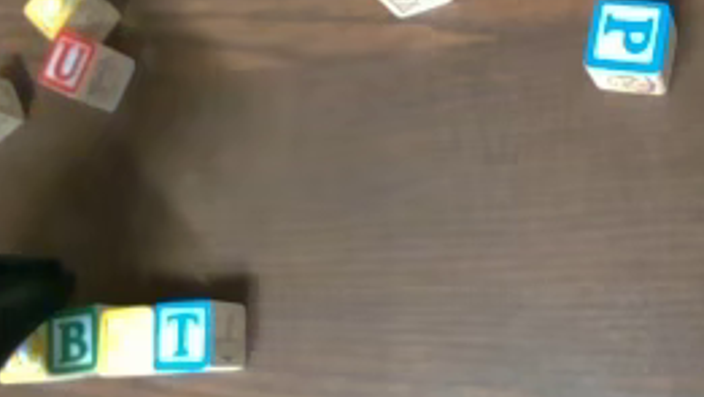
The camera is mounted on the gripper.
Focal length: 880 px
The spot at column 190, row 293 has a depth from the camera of 43 centimetres.
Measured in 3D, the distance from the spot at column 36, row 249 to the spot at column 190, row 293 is 10 centimetres.
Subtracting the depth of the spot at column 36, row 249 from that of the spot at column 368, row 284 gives -9 centimetres.
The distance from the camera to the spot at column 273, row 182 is 43 centimetres.
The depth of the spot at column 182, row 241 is 44 centimetres.
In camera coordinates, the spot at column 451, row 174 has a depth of 39 centimetres.
